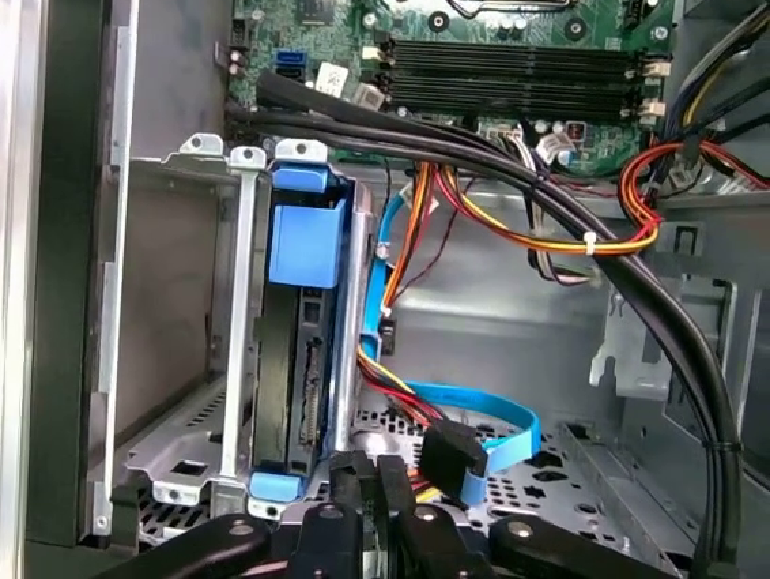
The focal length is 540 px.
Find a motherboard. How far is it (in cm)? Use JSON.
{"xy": [499, 27], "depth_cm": 30.2}
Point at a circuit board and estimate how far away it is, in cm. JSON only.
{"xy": [294, 3], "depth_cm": 31.6}
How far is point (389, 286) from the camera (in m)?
0.26
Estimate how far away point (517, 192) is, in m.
0.32
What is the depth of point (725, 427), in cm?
18.7
